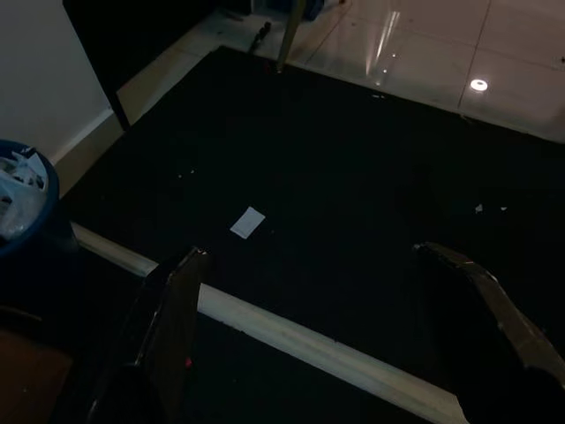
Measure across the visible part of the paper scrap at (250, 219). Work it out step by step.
True size ~ 8.2 cm
Endpoints: (238, 234), (257, 212)
Apparent size = sqrt((257 - 238)**2 + (234 - 212)**2) = 29 px
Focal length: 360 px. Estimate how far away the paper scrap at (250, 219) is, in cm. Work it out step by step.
Distance = focal length * true size / apparent size = 360 * 8.2 / 29 = 101.8 cm
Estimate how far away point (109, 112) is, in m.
1.085
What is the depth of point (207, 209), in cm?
100.8
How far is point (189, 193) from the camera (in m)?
1.039
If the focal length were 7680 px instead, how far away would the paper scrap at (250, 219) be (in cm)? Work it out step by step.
Distance = focal length * true size / apparent size = 7680 * 8.2 / 29 = 2171.6 cm
